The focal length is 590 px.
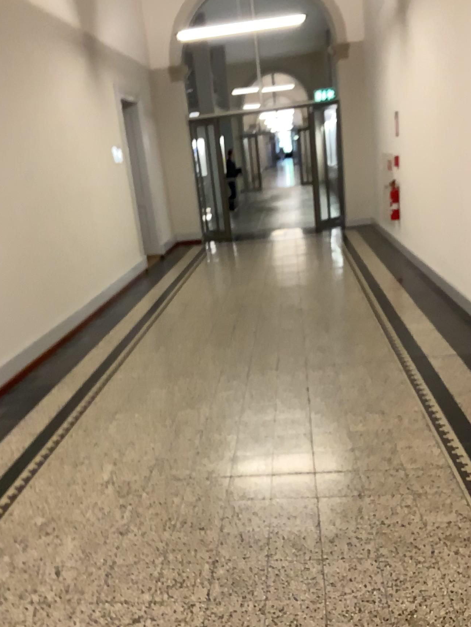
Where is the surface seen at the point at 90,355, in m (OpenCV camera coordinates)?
(-1.18, 0.35, 4.78)

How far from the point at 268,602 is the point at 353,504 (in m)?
0.64

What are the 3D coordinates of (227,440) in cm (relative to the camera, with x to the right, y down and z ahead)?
(-4, 68, 313)

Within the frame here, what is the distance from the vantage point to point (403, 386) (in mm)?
3600

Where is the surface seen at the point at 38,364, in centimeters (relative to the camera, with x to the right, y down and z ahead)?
(-159, 41, 473)

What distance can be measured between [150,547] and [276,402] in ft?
4.60

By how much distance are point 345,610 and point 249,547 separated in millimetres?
473

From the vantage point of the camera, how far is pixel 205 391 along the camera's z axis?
12.5 ft

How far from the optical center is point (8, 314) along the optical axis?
4.41 metres

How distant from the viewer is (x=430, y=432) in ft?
9.78

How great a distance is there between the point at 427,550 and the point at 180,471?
4.00 feet

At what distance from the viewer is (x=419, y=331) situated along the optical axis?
14.7 feet

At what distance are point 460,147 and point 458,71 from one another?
23.2 inches

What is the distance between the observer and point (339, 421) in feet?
10.6

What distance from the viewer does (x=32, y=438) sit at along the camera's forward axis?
341 centimetres

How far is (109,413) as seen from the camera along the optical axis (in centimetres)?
363

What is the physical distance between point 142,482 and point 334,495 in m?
0.92

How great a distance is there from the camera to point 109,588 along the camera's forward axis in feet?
6.97
